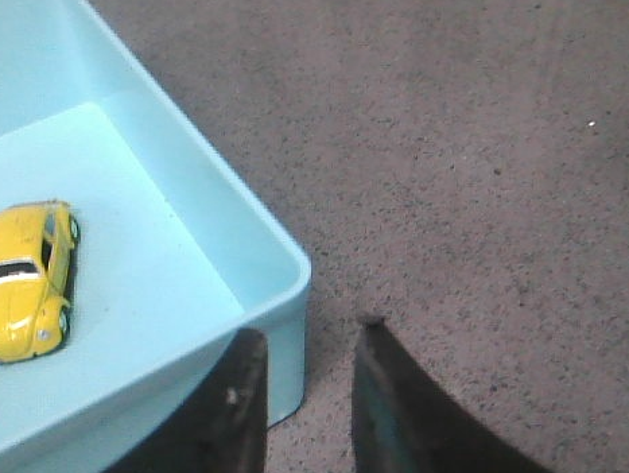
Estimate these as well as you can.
Question: The point at 393,175 vs the point at 582,12: is the first one farther from the camera?
1. No
2. Yes
Answer: 1

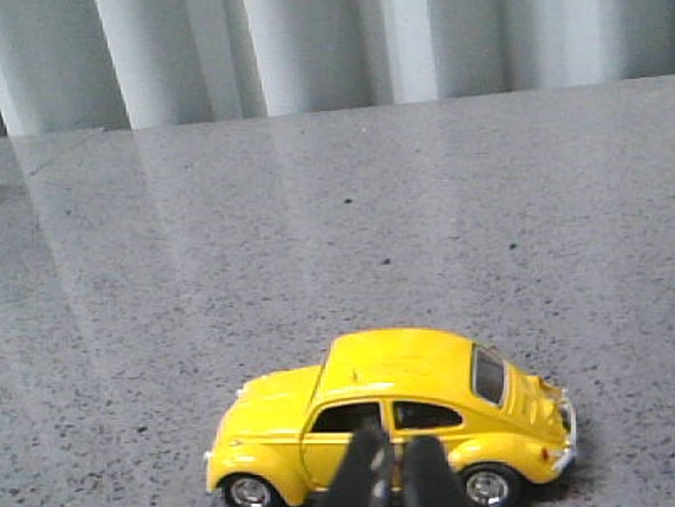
Question: The point at 556,245 vs the point at 392,160: is the first one farther from the camera?
1. Yes
2. No
Answer: 2

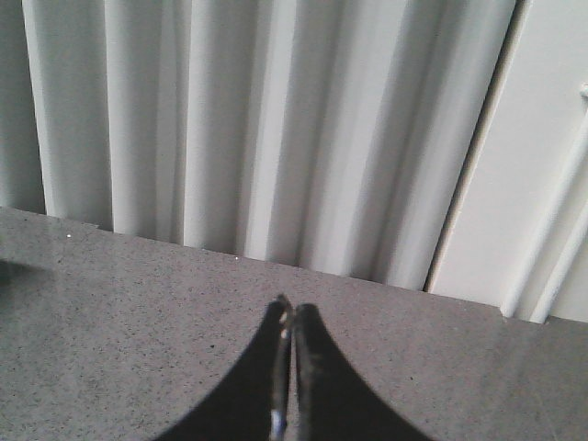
Question: The point at 111,329 vs the point at 310,231: is the first one farther from the camera?
1. Yes
2. No
Answer: 2

